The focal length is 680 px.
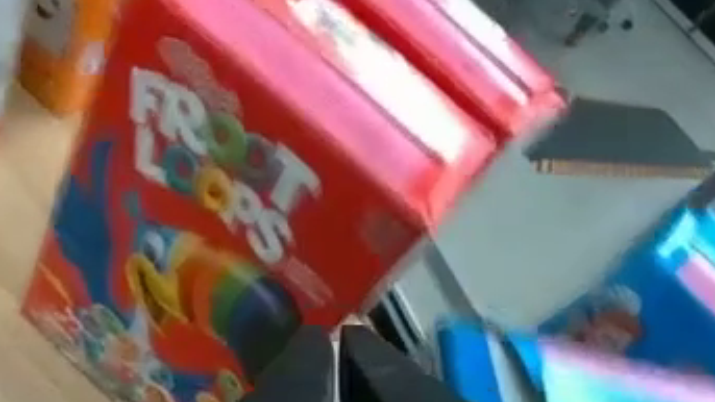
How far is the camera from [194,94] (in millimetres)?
128

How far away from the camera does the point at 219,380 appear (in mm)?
161

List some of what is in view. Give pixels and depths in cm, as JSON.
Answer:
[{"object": "red box", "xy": [226, 232], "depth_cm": 13.9}, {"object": "blue box", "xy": [684, 394], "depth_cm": 11.9}]

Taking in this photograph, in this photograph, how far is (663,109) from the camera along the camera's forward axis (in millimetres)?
3463

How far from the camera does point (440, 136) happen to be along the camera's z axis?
5.19 inches

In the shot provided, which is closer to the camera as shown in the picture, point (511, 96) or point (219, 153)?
point (219, 153)

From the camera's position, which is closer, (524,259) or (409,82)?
(409,82)

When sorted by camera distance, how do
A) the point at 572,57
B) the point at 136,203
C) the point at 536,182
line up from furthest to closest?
the point at 572,57
the point at 536,182
the point at 136,203

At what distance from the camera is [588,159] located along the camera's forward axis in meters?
2.756

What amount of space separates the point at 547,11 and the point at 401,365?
3678 millimetres

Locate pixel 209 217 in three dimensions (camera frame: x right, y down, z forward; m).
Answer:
(-0.031, 0.004, 0.140)

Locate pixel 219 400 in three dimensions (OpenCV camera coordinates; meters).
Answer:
(-0.034, 0.050, 0.165)

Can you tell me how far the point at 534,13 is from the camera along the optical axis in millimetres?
3457

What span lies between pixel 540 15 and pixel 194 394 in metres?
3.561

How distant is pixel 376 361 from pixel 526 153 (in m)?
2.568

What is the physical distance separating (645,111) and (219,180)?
3.572 meters

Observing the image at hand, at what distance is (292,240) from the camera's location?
0.133m

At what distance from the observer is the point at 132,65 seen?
0.131 metres
